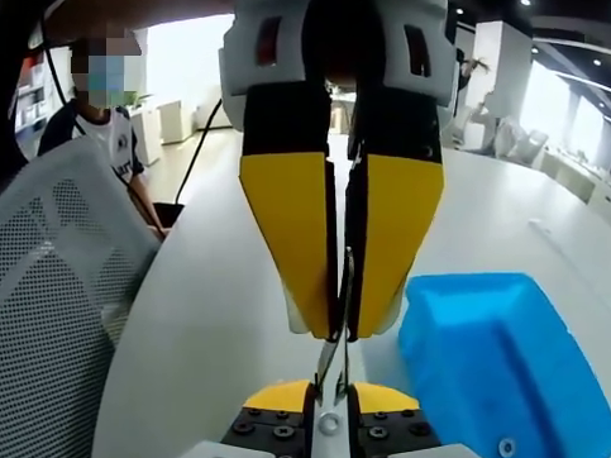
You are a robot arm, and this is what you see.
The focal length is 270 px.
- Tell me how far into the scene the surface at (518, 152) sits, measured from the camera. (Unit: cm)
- approximately 170.5 centimeters
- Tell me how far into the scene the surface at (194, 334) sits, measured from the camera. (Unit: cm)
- approximately 17.8 centimeters
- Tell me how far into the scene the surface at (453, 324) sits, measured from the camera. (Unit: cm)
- approximately 17.5 centimeters
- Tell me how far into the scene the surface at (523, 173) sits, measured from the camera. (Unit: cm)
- approximately 66.6 centimeters
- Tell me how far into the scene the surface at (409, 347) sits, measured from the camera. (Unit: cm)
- approximately 15.3 centimeters
